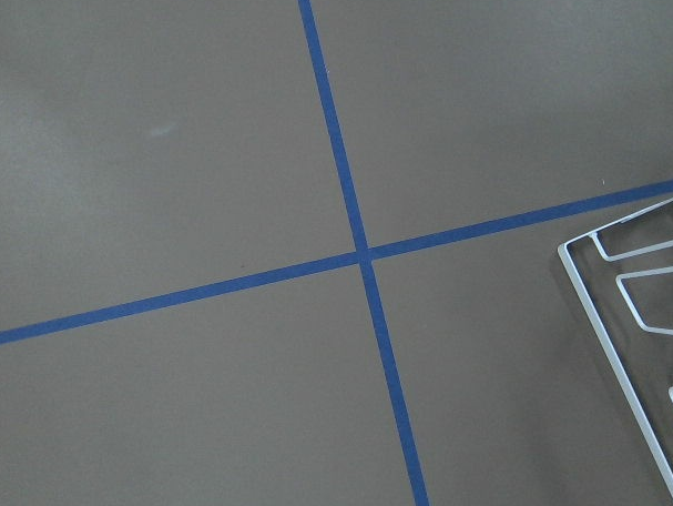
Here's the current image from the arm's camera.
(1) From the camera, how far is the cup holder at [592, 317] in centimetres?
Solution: The estimated depth of the cup holder at [592, 317] from the camera is 39.9 centimeters.
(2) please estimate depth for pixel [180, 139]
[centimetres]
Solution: Pixel [180, 139] is at a depth of 43.9 centimeters.
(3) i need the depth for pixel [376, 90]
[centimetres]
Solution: The camera sees pixel [376, 90] at a depth of 43.7 centimeters.
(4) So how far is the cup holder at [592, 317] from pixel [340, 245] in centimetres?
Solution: Taking depth into account, the cup holder at [592, 317] and pixel [340, 245] are 20.3 centimeters apart.
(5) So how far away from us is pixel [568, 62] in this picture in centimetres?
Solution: From the viewpoint of this photo, pixel [568, 62] is 43.3 centimeters away.
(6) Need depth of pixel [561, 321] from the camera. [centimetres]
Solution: The distance between the camera and pixel [561, 321] comes out to 40.2 centimeters.
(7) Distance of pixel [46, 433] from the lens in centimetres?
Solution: Looking through the camera, pixel [46, 433] is about 40.7 centimeters away.
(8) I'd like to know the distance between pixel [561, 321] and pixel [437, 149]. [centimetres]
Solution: The distance of pixel [561, 321] from pixel [437, 149] is about 16.8 centimeters.
